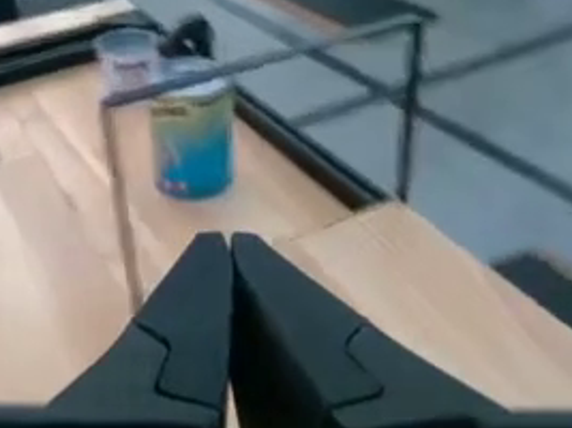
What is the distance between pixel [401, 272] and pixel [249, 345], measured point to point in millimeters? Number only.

360

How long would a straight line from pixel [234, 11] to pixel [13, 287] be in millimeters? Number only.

2888

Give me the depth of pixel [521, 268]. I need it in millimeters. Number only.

1781

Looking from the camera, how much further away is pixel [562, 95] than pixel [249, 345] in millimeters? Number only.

2443

